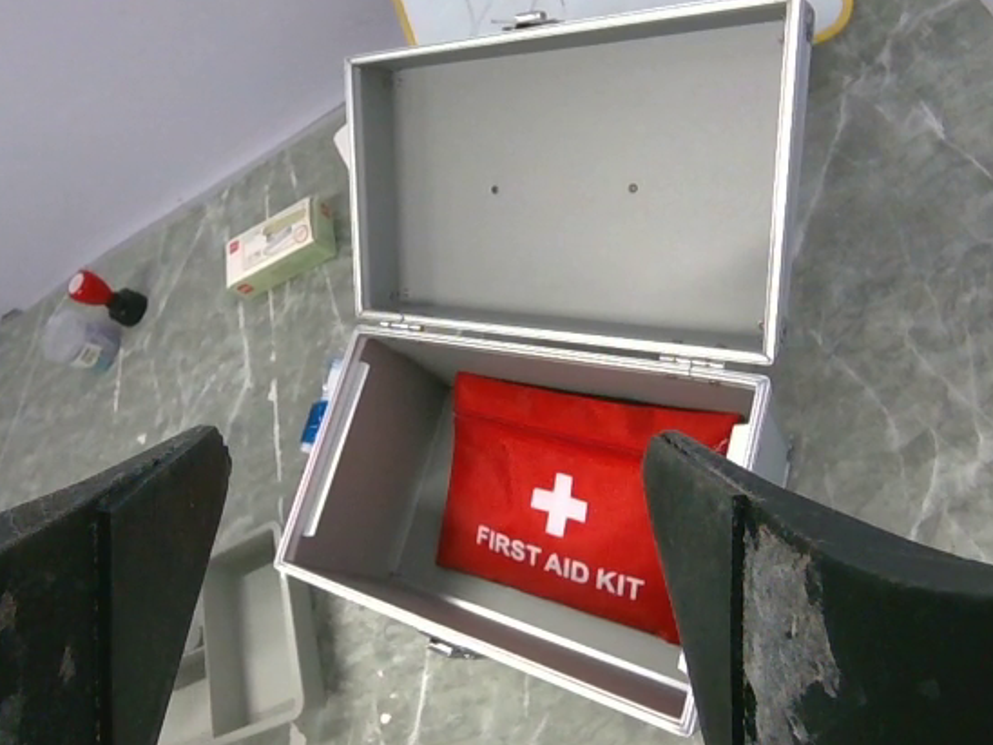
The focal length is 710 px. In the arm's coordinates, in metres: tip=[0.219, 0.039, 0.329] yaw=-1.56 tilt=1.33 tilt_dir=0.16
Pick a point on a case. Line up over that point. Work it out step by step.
Case: at (575, 187)
Going straight down, the gripper lands at: (741, 584)
Offset right in the image ≈ -0.035 m
Offset up in the image ≈ 0.200 m
Image right, in the arm's axes = (cos(yaw), sin(yaw)) = (cos(-1.56), sin(-1.56)) = (0.011, -1.000)
Image up, in the arm's axes = (-sin(yaw), cos(yaw)) = (1.000, 0.011)
Move = offset right × image right + offset up × image up = -0.035 × (0.011, -1.000) + 0.200 × (1.000, 0.011) = (0.200, 0.037) m
Goal = tip + move = (0.219, 0.039) + (0.200, 0.037) = (0.419, 0.076) m
Distance to move = √(0.200² + 0.037²) = 0.203 m
Already lined up (within 0.02 m)? 0.203 ≥ 0.02, so no
